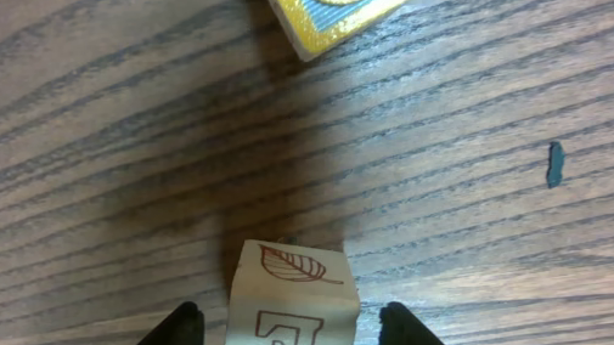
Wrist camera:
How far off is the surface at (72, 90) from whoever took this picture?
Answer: 10.7 cm
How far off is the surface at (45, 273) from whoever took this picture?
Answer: 11.9 cm
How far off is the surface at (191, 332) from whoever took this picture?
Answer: 8.3 cm
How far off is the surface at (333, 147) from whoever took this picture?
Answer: 11.2 cm
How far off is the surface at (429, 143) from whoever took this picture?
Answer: 11.3 cm
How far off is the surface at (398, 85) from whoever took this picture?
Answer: 10.9 cm
